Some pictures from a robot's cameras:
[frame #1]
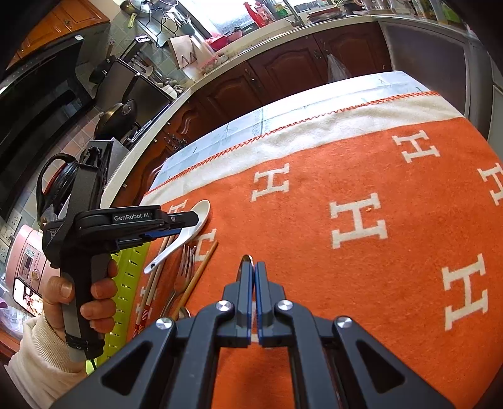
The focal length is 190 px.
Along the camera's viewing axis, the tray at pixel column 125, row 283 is 23.5 centimetres out.
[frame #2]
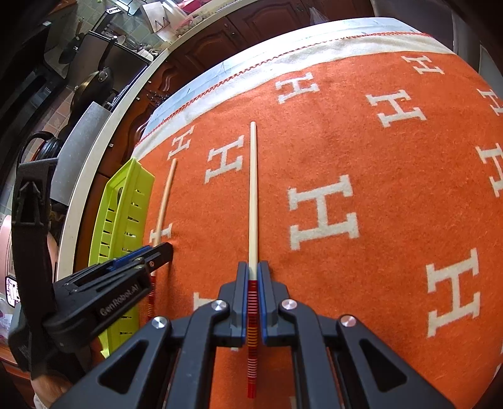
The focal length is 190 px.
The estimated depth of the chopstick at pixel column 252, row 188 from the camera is 15.2 centimetres.
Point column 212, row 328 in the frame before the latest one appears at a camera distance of 6.3 centimetres.
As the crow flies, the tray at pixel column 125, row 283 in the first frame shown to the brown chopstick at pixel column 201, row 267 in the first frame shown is 15.2 centimetres.
